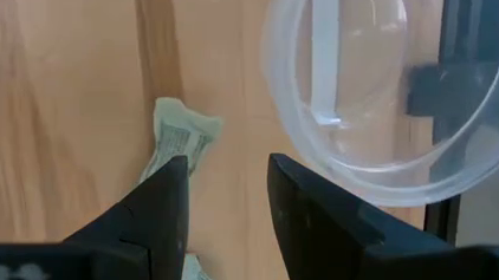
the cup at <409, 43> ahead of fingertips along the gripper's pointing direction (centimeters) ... 8
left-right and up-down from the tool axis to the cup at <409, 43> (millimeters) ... 89 to the right, 22 up
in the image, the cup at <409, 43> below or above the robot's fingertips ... above
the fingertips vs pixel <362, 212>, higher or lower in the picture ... higher
